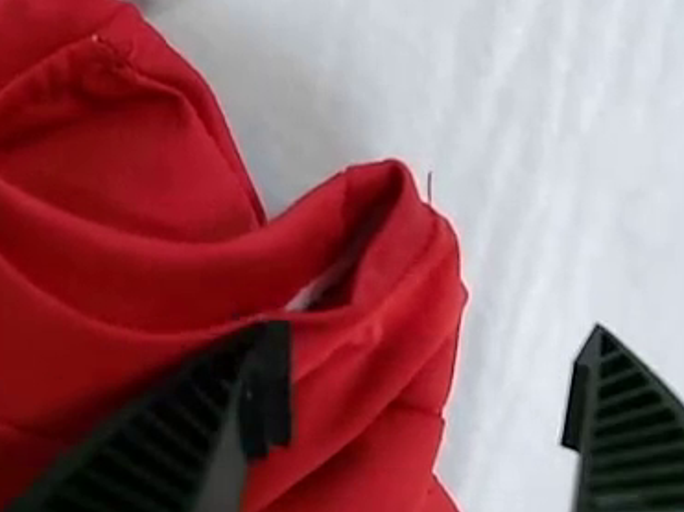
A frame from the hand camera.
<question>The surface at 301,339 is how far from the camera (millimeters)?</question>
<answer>128</answer>
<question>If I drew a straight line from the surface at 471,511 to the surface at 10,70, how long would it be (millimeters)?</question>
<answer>141</answer>
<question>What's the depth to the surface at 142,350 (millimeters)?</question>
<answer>112</answer>
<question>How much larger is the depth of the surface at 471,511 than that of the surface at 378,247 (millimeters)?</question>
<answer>71</answer>
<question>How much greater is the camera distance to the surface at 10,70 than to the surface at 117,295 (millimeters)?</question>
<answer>22</answer>
